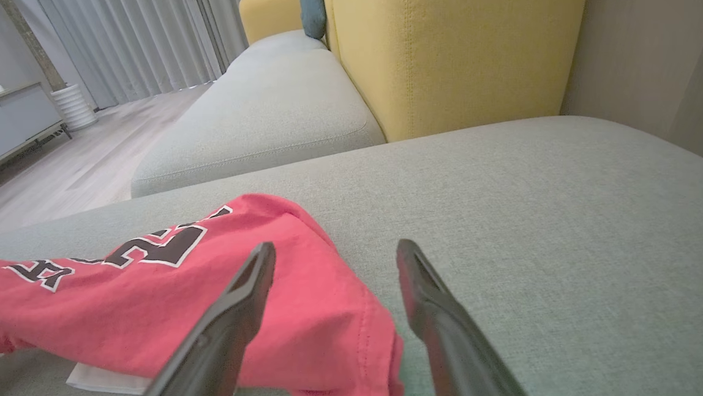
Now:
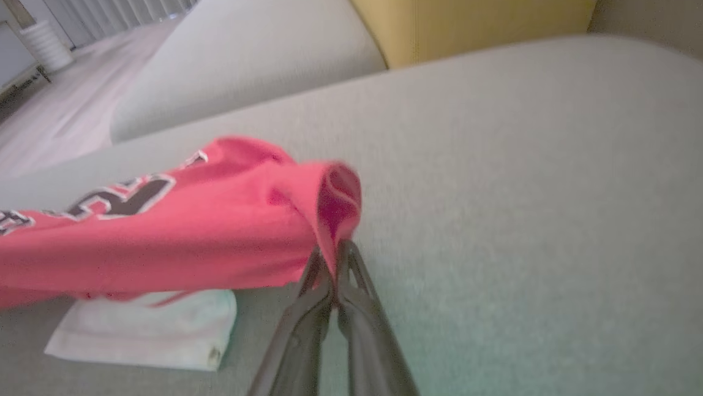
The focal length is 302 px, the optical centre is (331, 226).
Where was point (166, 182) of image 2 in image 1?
[200, 231]
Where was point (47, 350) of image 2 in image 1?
[68, 380]
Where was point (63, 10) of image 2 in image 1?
[93, 76]
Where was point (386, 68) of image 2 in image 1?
[385, 140]
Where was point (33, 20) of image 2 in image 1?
[64, 84]
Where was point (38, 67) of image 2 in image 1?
[62, 124]
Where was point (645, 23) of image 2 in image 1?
[608, 105]
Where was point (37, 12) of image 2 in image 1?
[68, 77]
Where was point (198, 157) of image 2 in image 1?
[223, 210]
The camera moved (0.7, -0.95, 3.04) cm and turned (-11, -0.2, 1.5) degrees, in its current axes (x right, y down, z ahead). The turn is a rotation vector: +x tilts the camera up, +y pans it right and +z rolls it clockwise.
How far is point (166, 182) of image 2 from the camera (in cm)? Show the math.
In image 1: (200, 231)
Lens distortion: small
With the camera's turn undone = (200, 231) rotated by (11, 0.2, -1.5) degrees = (199, 176)
Shift in x = 199 - 166 = 33 px
Pixels from centre = 199 - 331 = -132 px
Depth = (focal length * move right - pixels from centre * move ahead) / shift = (302 * 0.7 - (-132) * 3.04) / 33 = (211.4 - (-401.28)) / 33 = 612.68 / 33 = 18.6 cm
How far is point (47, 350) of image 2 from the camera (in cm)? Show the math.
In image 1: (68, 380)
Lens distortion: too large to triangulate
Depth by eye: about 19.9 cm
